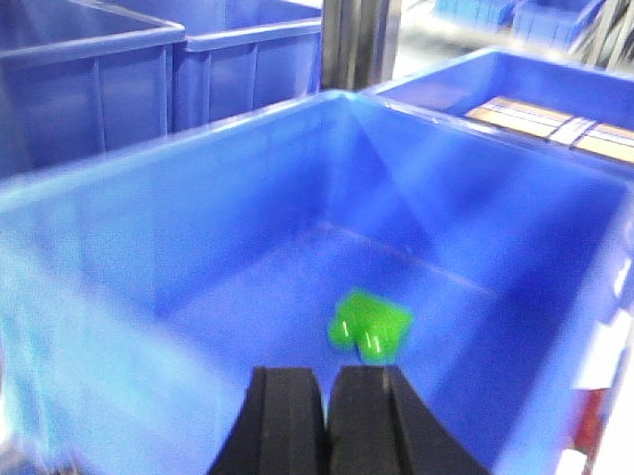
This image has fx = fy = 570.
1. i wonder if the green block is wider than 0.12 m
no
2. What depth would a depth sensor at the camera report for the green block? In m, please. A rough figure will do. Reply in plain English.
Somewhere near 0.50 m.
